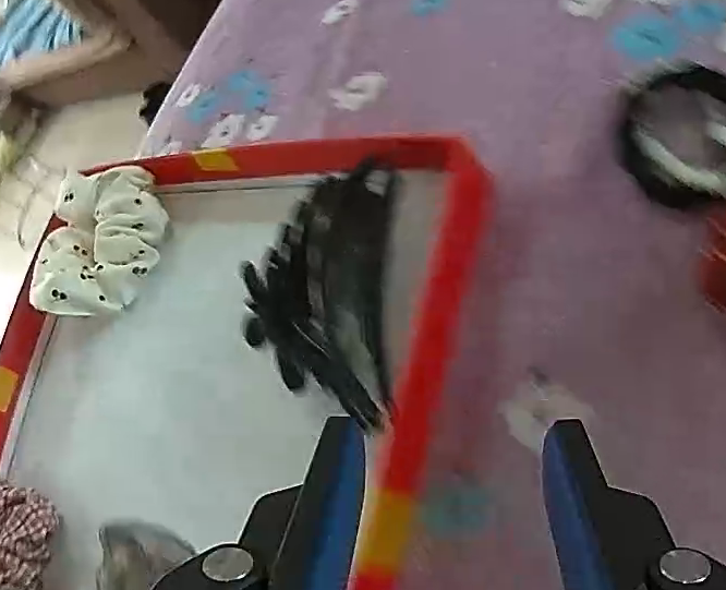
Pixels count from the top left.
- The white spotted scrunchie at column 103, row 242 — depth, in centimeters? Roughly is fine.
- approx. 33 centimeters
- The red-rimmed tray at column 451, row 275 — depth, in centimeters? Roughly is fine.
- approx. 23 centimeters
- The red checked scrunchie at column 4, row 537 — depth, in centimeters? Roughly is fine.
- approx. 28 centimeters
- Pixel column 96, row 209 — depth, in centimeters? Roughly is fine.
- approx. 34 centimeters
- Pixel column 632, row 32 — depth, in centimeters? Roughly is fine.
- approx. 24 centimeters
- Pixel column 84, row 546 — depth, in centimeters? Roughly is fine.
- approx. 29 centimeters
